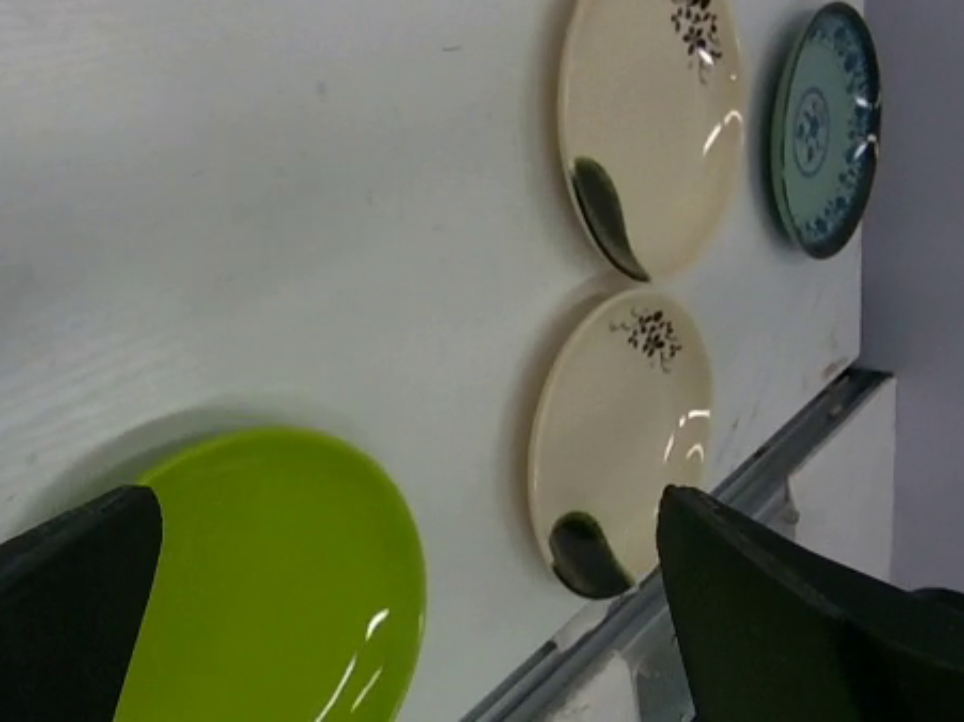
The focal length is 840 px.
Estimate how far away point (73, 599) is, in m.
0.116
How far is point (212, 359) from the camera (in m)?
0.252
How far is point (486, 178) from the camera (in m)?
0.322
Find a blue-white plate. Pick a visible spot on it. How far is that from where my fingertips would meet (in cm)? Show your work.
Where the fingertips would meet: pixel (404, 504), depth ≈ 14.9 cm
Blue-white plate: pixel (826, 129), depth ≈ 53.1 cm
Ahead = object depth - fingertip depth = 53.1 - 14.9 = 38.2 cm
Right of the fingertips ≈ 25.5 cm
Down from the fingertips ≈ -19.8 cm
Straight-line distance = sqrt(ahead^2 + right^2 + down^2) = sqrt(38.2^2 + 25.5^2 + (-19.8)^2) = 50.0 cm
